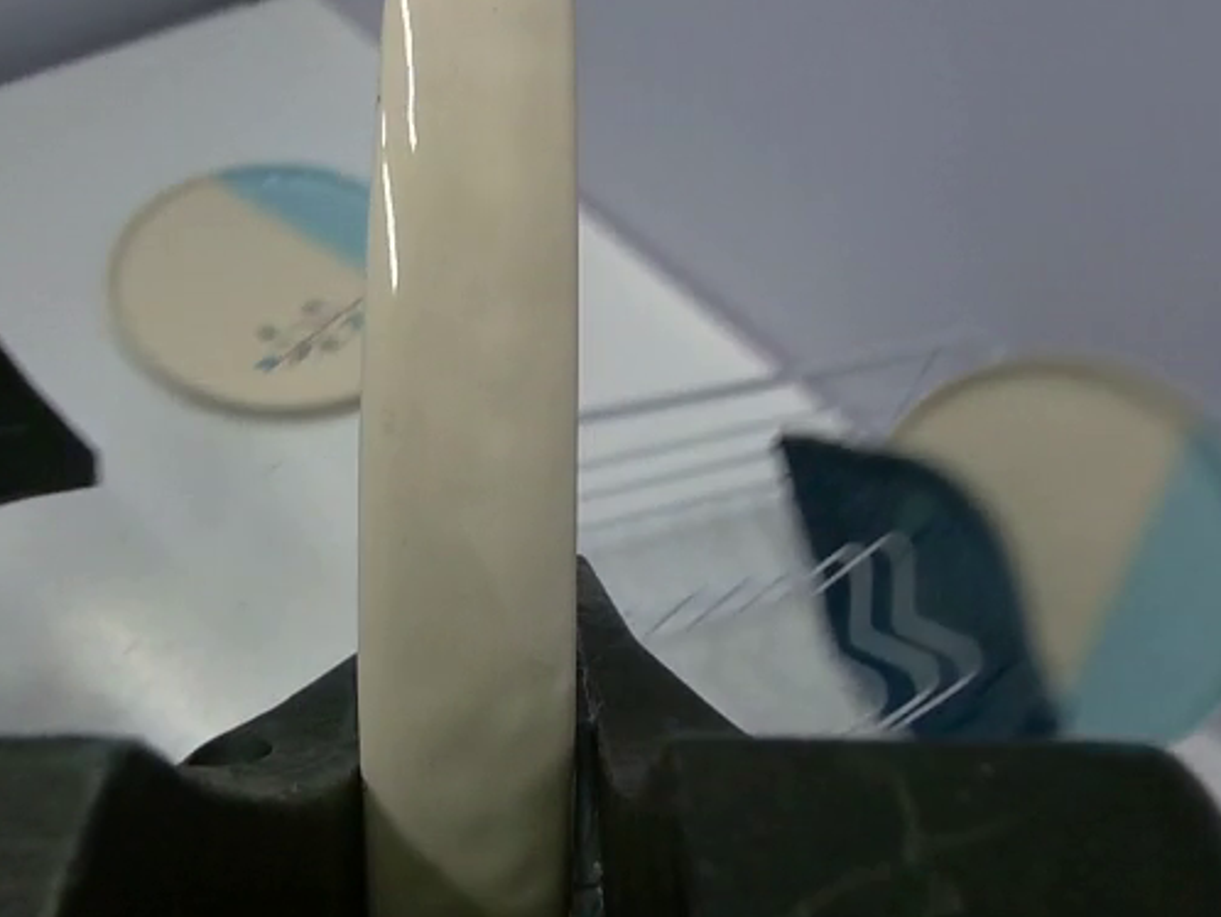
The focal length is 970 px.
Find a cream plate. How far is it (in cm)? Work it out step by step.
Location: (469, 361)
Edge pixels: (361, 457), (575, 459)
Size in the image = √((575 − 361)² + (459 − 457)²) = 214 px
Physical size ≈ 1.6 cm
Distance = focal length × physical size ÷ size in the image = 970 × 1.6 ÷ 214 = 7.3 cm
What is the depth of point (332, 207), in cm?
66.3
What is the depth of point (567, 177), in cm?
7.5
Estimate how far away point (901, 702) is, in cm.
50.1
